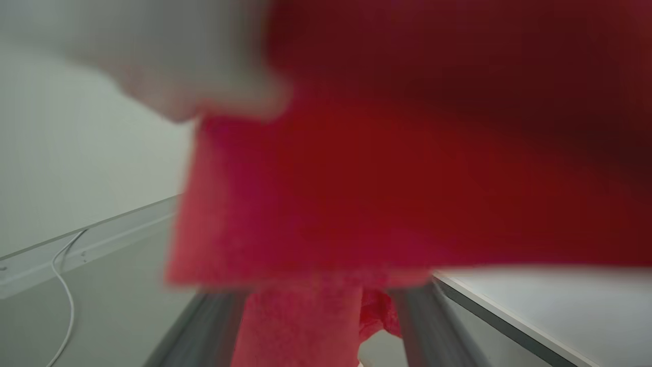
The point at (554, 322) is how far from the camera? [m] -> 0.503 meters
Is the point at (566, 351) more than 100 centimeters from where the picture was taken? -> no
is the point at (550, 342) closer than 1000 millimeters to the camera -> yes
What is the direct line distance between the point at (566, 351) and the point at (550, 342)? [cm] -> 4.3 centimeters
